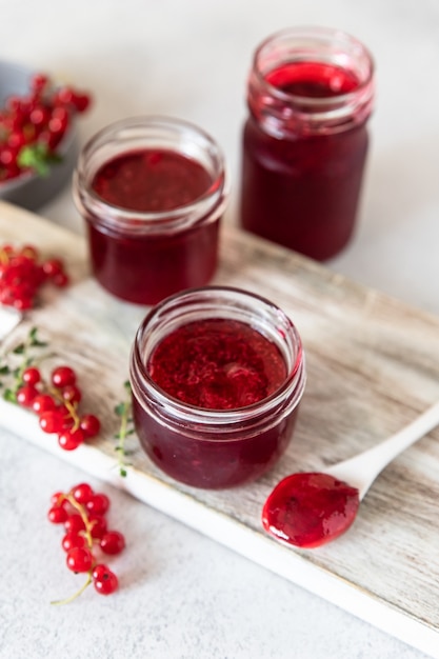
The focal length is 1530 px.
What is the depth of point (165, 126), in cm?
67.2
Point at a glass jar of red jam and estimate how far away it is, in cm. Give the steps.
Position in the image: (305, 139)
Edges: (297, 251), (316, 27)
Span in pixels = sqrt((316 - 297)**2 + (251 - 27)**2) = 225 px
Physical span ~ 9.8 cm
Depth = focal length * physical span / span in pixels = 1530 * 9.8 / 225 = 66.6 cm
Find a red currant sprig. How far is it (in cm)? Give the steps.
Position in the image: (86, 537)
Edges: (75, 485), (100, 594)
Span in pixels = sqrt((100 - 75)**2 + (594 - 485)**2) = 112 px
Physical span ~ 4.4 cm
Depth = focal length * physical span / span in pixels = 1530 * 4.4 / 112 = 60.1 cm
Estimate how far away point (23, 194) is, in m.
0.713
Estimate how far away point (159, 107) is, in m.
0.791
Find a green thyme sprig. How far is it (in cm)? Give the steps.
Position in the image: (124, 427)
Edges: (121, 475), (127, 381)
Span in pixels = sqrt((127 - 121)**2 + (475 - 381)**2) = 94 px
Physical span ~ 3.8 cm
Depth = focal length * physical span / span in pixels = 1530 * 3.8 / 94 = 61.9 cm
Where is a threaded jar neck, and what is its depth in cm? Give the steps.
Position in the image: (218, 310)
Edges: (132, 354), (304, 371)
Span in pixels = sqrt((304 - 132)**2 + (371 - 354)**2) = 173 px
Physical span ~ 6.6 cm
Depth = focal length * physical span / span in pixels = 1530 * 6.6 / 173 = 58.4 cm
